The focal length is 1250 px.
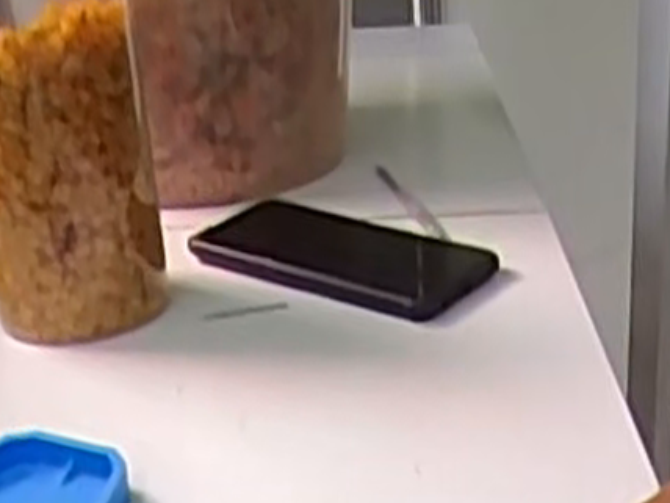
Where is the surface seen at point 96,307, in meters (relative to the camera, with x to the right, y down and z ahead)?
(-0.117, 0.028, 0.614)

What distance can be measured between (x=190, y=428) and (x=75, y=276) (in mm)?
116

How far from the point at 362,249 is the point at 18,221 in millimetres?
215

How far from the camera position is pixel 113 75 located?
0.58m

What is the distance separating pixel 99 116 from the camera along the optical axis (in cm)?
58.5

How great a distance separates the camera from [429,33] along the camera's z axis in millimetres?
1158

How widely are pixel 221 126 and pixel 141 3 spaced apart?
0.09 meters

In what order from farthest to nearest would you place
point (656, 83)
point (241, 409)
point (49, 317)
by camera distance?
point (656, 83), point (49, 317), point (241, 409)

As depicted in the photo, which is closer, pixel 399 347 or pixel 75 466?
pixel 75 466

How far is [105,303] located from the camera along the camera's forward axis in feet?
2.02

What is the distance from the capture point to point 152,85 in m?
0.76

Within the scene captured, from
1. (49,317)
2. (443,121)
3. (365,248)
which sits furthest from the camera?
(443,121)

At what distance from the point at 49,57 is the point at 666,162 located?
1.28 meters

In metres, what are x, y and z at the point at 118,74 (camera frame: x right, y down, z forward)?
(-0.100, -0.081, 0.582)

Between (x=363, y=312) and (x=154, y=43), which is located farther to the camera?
(x=154, y=43)

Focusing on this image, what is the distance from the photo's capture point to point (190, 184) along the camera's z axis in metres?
0.77

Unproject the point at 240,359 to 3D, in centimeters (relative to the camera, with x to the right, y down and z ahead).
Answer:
(-4.5, 5.2, 59.7)

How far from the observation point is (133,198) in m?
0.60

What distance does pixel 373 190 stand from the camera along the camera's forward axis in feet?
2.63

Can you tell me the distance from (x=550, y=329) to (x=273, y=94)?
259mm

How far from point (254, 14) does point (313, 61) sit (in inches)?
1.92

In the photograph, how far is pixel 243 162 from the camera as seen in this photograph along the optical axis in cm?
76.8

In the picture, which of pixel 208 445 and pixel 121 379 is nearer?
pixel 208 445
